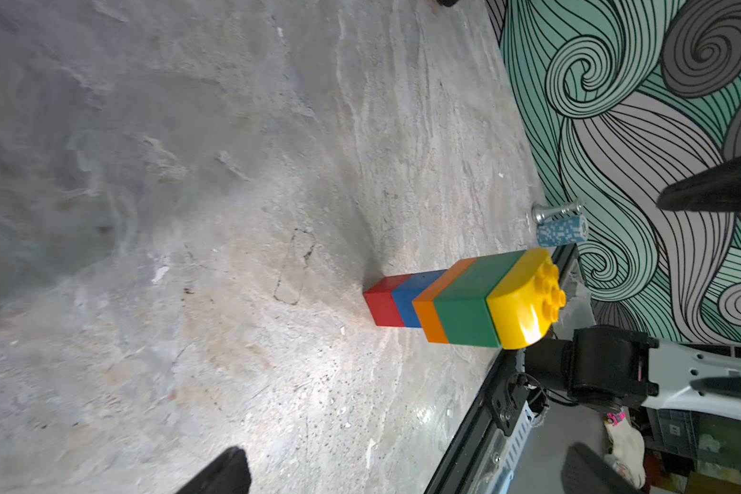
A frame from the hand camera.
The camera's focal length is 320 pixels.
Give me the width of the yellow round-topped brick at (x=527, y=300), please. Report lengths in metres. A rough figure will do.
0.04 metres
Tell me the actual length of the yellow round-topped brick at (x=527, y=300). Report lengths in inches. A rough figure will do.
2 inches
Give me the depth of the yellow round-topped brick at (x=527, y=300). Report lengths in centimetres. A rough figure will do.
18 centimetres
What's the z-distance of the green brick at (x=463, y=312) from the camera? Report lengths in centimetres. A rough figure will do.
20 centimetres
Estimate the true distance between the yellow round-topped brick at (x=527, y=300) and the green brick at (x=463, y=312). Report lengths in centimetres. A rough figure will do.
4 centimetres
